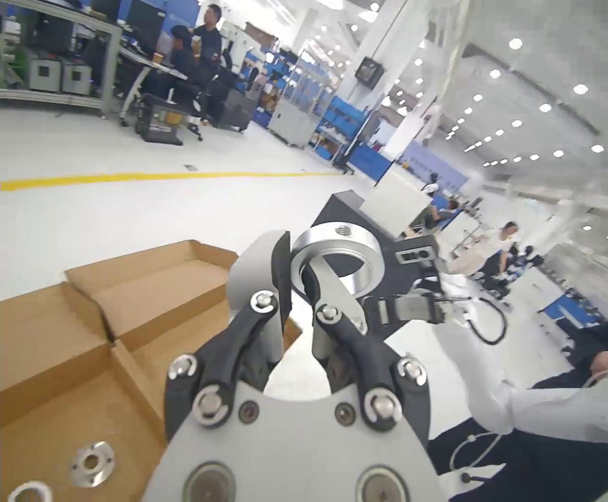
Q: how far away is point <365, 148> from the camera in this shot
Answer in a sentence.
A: Seen from the camera, point <365, 148> lies at a depth of 6.34 meters.
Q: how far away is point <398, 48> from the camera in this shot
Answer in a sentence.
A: The camera sees point <398, 48> at a depth of 4.58 meters.
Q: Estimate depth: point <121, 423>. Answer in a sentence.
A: Point <121, 423> lies at roughly 0.33 meters from the camera.
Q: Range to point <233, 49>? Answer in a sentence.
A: The distance between the lens and point <233, 49> is 3.56 meters.
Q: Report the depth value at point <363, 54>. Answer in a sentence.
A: Point <363, 54> sits 4.85 meters from the camera.
